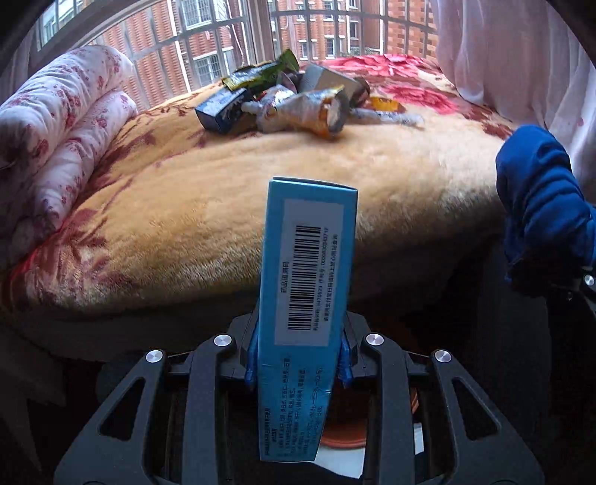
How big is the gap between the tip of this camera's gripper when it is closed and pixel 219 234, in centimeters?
8.5

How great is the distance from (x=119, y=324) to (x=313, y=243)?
23.6 cm

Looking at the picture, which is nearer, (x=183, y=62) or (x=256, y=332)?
(x=256, y=332)

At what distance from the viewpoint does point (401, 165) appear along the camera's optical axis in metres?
0.196

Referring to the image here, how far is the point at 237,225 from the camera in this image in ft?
0.573

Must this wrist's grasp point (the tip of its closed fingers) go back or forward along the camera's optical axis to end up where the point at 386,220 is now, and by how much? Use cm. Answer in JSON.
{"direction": "forward", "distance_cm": 4.7}

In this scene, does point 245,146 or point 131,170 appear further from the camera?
point 131,170

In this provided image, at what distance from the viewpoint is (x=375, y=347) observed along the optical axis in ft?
0.239

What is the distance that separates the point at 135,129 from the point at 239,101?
30.3cm

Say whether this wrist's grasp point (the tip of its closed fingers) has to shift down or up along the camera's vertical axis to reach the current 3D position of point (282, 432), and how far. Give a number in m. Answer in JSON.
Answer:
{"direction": "down", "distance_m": 0.054}

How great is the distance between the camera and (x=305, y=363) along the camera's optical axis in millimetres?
76

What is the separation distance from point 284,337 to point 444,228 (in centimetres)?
18.9

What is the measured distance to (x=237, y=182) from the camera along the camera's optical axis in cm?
20.1

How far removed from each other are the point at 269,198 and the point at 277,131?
0.250 m

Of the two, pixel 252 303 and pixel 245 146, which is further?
pixel 245 146

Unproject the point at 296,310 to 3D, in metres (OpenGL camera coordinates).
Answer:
(-0.001, -0.023, -0.074)

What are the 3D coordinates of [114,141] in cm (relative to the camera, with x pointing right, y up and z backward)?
(-44.8, 24.5, -37.9)

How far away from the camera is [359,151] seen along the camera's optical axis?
21.5cm

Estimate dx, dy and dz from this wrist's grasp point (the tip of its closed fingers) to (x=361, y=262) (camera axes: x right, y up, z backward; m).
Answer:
(0.054, 0.017, -0.066)

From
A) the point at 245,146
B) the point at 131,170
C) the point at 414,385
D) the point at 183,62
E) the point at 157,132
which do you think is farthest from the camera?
the point at 183,62

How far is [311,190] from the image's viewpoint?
0.071m

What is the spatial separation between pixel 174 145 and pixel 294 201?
0.347 m

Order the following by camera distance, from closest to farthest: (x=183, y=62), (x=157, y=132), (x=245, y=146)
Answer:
(x=245, y=146) < (x=157, y=132) < (x=183, y=62)

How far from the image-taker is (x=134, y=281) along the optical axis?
160 mm

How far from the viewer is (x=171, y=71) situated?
1.848 ft

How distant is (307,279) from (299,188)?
0.095ft

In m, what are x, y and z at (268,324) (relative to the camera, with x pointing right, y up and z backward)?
(-0.011, -0.028, -0.074)
